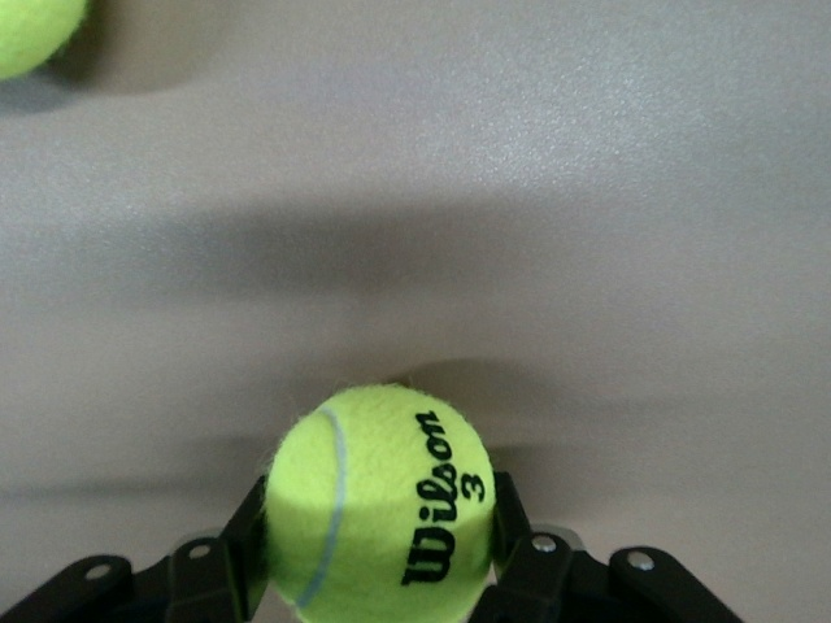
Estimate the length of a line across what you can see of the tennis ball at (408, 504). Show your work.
Real span ≈ 5.8 cm
Edge pixels: (264, 504), (494, 504)
Span in pixels = 494 - 264 = 230 px
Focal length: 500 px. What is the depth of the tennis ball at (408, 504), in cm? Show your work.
Depth = focal length * real span / span in pixels = 500 * 5.8 / 230 = 12.6 cm
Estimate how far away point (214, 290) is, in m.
0.164
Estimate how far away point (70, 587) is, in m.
0.099
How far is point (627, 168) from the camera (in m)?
0.145
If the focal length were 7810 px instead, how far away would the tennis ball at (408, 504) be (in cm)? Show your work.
Depth = focal length * real span / span in pixels = 7810 * 5.8 / 230 = 196.9 cm
